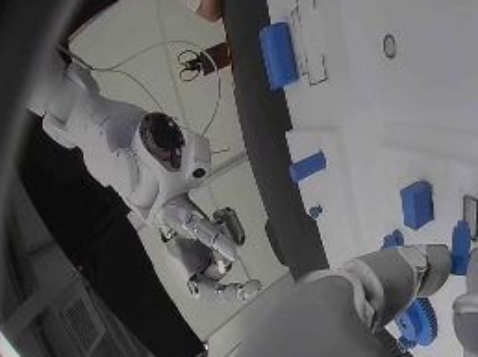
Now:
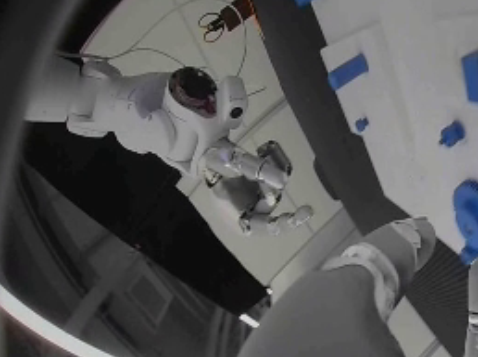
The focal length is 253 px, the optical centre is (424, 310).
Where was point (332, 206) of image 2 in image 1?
[279, 270]
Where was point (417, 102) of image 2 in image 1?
[365, 207]
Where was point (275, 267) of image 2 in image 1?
[214, 324]
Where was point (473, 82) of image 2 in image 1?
[409, 211]
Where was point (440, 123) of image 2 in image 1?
[383, 231]
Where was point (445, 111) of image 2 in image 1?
[387, 224]
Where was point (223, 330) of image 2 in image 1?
out of view
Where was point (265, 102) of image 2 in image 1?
[227, 155]
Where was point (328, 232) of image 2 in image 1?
[272, 291]
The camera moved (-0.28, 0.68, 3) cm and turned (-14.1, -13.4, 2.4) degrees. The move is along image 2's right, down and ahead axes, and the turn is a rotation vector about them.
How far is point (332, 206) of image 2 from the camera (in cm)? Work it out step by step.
In image 1: (279, 270)
Lens distortion: too large to triangulate
Depth by eye ≈ 210.3 cm
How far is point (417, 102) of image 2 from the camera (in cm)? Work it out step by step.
In image 1: (365, 207)
Lens distortion: too large to triangulate
Depth by eye ≈ 19.8 cm
